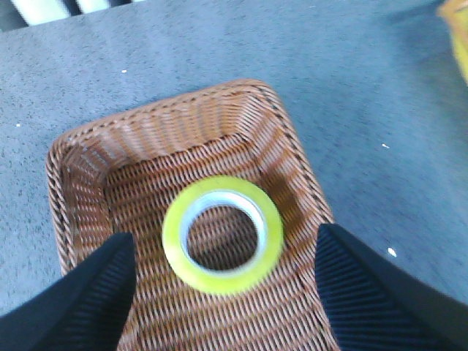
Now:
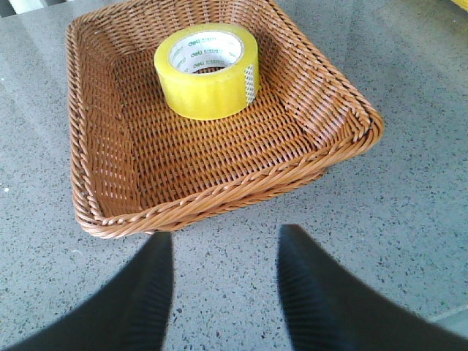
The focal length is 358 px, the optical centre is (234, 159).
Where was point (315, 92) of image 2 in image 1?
hidden
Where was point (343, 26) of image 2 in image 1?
[363, 142]
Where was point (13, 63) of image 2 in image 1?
out of view
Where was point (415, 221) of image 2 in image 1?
out of view
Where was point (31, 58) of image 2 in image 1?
out of view
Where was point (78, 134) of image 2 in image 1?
out of view
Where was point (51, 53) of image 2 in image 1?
[20, 137]
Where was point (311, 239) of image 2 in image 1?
on the gripper
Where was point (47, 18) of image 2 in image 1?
[4, 63]
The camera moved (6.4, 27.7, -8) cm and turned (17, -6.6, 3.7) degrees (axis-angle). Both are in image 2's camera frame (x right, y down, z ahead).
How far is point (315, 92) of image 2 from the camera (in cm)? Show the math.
Same point in image 1: hidden, so can't triangulate
Estimated depth: about 34.5 cm
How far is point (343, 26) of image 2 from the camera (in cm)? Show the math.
Same point in image 1: (363, 142)
Lens distortion: small
With the camera's turn undone = (363, 142) rotated by (-17, 6.6, -3.7) degrees = (419, 242)
Shift in y = 242 - 26 = 216 px
Pixels from centre = 242 - 159 = 83 px
Depth = (focal length * move down - pixels from centre * move ahead) / shift = (358 * 27.7 - 83 * (-8)) / 216 = (9916.6 - (-664)) / 216 = 10580.6 / 216 = 49.0 cm
